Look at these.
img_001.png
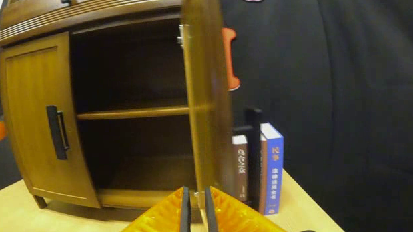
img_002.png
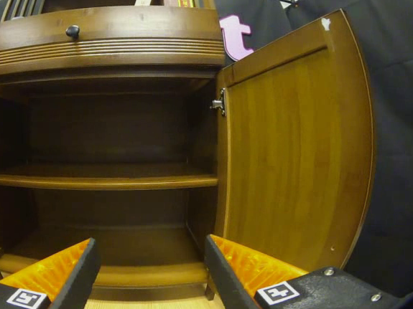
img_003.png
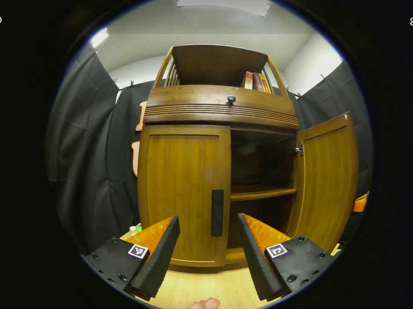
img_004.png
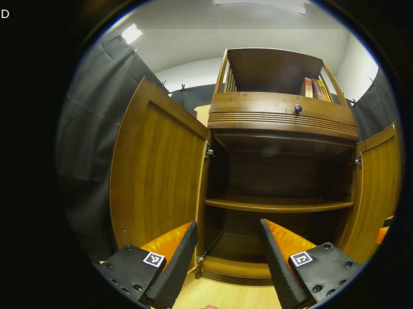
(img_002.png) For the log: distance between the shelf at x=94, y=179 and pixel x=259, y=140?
Approx. 12.6 in
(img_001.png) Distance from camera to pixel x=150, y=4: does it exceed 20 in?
Nope
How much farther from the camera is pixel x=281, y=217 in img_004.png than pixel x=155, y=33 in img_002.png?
8.4 in
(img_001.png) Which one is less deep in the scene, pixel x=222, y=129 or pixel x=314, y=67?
Pixel x=222, y=129
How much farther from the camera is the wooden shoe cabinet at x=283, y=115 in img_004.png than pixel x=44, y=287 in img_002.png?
10.6 in
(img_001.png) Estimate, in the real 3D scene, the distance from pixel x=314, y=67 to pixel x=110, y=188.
Approx. 39.5 in
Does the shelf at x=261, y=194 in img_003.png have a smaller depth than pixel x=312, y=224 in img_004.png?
Yep
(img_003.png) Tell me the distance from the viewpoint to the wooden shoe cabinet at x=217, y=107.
Approx. 14.1 in
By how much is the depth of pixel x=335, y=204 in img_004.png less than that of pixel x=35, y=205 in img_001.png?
10.7 in
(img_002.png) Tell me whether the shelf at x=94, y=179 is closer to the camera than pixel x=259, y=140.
Nope
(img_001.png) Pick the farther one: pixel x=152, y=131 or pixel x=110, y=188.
Pixel x=152, y=131
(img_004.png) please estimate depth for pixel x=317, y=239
Approx. 16.8 in
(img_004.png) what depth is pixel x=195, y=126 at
Approx. 15.7 in
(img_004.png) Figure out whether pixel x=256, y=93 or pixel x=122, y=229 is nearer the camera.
Pixel x=122, y=229
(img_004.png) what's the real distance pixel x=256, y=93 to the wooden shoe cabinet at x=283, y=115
Approx. 4.5 in
